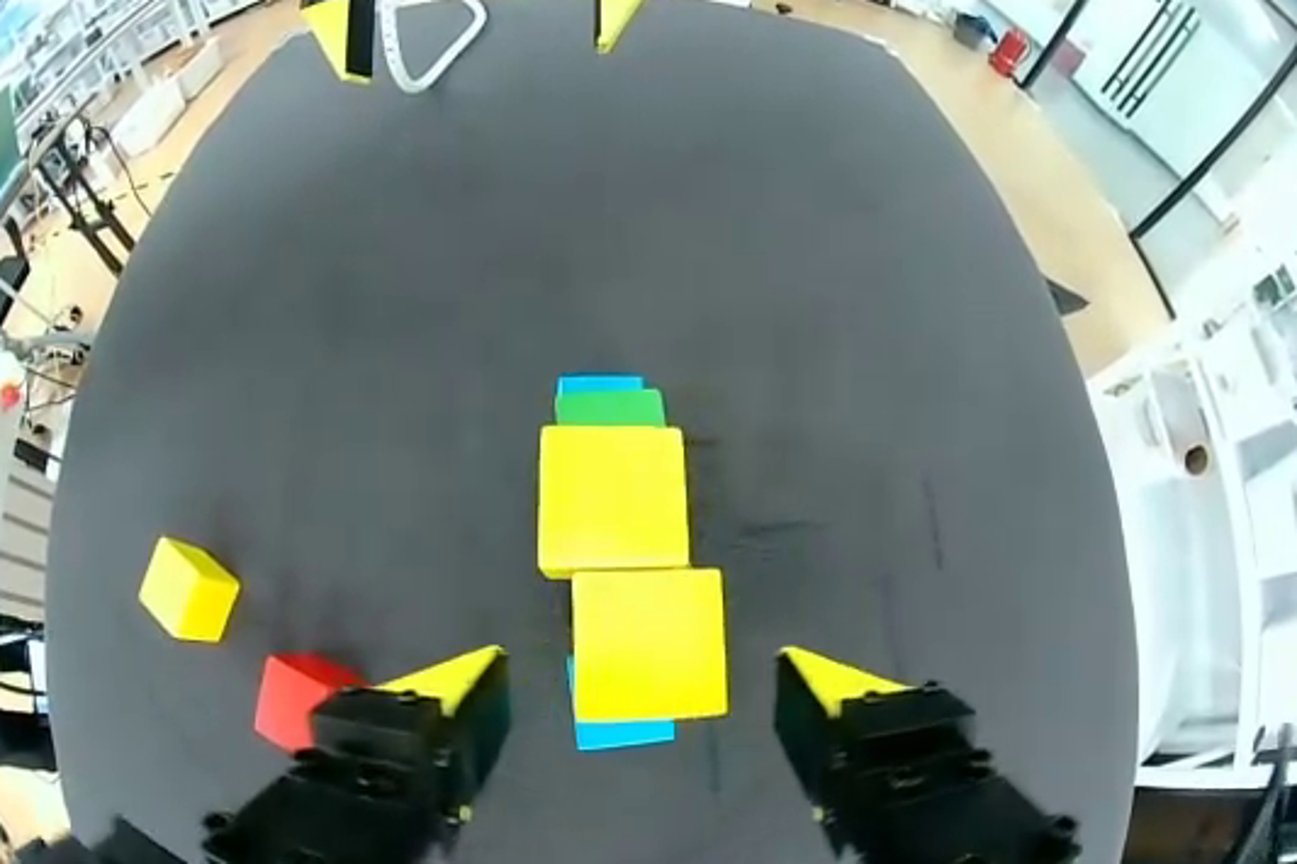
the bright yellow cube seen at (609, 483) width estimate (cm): 2.9
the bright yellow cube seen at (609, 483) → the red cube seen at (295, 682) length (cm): 13.0
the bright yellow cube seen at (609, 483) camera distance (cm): 10.4
